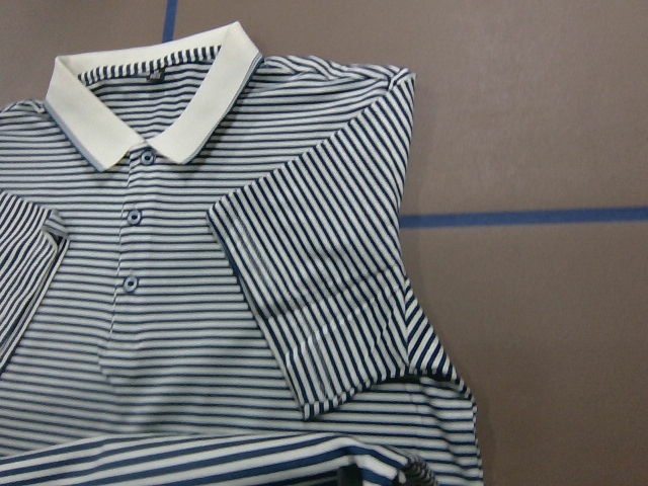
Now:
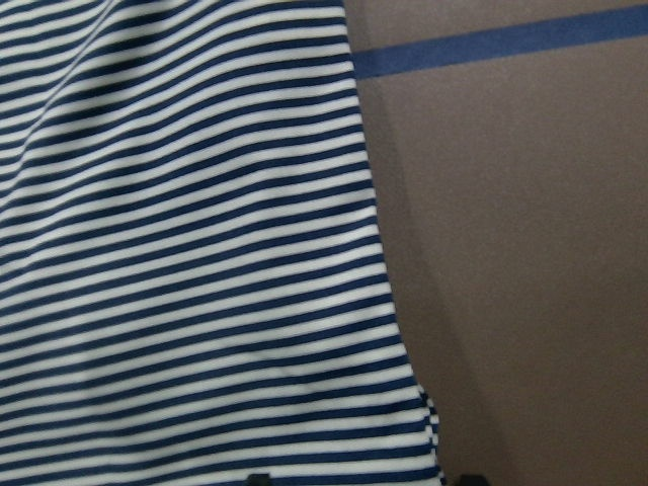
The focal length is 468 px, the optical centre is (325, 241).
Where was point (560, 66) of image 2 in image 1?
[546, 227]
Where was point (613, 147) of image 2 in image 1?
[572, 269]
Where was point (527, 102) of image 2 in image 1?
[529, 243]
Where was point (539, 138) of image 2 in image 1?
[534, 261]
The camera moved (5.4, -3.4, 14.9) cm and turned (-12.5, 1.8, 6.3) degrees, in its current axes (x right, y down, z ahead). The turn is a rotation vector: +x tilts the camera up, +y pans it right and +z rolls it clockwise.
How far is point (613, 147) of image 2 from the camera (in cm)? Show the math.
Same point in image 1: (572, 269)
Lens distortion: small
Corrected for the turn = (572, 269) rotated by (12.5, -1.8, -6.3) degrees = (553, 140)
Shift in x = 553 - 613 = -60 px
Pixels from centre = 553 - 325 = 228 px
Depth = (focal length · move right - pixels from centre · move ahead) / shift = (468 · 5.4 - 228 · 14.9) / (-60) = (2527.2 - 3397.2) / (-60) = -870 / (-60) = 14.5 cm
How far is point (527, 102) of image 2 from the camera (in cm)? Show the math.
Same point in image 1: (529, 243)
Lens distortion: small
Corrected for the turn = (529, 243) rotated by (12.5, -1.8, -6.3) degrees = (511, 118)
Shift in x = 511 - 527 = -16 px
Pixels from centre = 511 - 325 = 186 px
Depth = (focal length · move right - pixels from centre · move ahead) / shift = (468 · 5.4 - 186 · 14.9) / (-16) = (2527.2 - 2771.4) / (-16) = -244.2 / (-16) = 15.3 cm
